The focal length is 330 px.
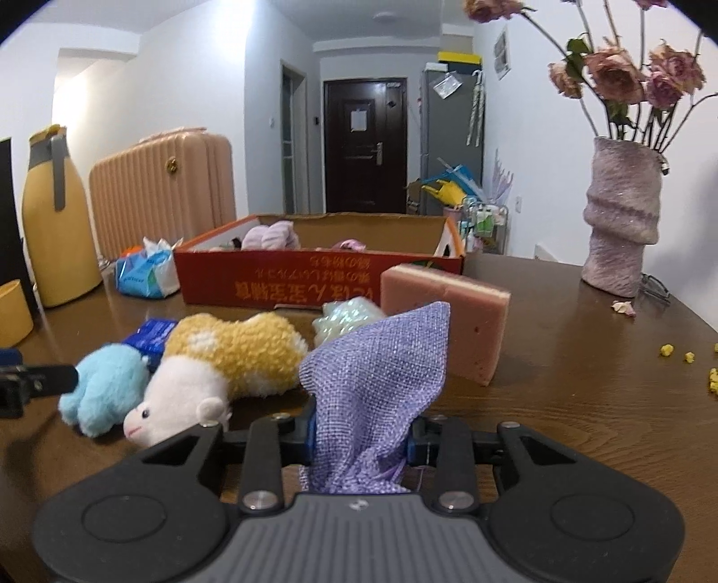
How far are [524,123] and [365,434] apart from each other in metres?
1.85

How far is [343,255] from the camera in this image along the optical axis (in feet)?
1.01

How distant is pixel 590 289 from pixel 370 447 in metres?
0.47

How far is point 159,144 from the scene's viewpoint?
42.6 cm

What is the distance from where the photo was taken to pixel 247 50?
1.97 m

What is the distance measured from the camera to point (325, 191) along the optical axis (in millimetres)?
4547

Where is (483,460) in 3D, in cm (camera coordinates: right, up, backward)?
(3.6, -4.0, -8.8)

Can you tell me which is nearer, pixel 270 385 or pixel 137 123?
pixel 270 385

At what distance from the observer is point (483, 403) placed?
22.1cm

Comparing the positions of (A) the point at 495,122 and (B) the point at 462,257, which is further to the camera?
(A) the point at 495,122

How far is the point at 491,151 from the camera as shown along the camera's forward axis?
7.217 ft

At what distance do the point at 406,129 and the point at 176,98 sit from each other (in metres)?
2.96

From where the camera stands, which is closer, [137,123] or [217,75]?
[217,75]

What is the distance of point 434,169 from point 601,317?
105.35 inches

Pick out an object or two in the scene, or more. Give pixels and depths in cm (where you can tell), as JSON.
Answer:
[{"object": "yellow-and-white plush", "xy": [234, 350], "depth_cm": 19.7}, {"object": "purple woven pouch", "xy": [382, 363], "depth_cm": 12.5}, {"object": "shiny crumpled ball", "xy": [350, 318]}, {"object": "pink sponge", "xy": [475, 329], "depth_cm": 23.1}]

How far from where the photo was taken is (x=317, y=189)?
430.6 cm

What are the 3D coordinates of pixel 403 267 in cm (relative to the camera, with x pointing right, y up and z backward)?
(3.4, 4.5, -26.0)

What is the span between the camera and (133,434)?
0.14m
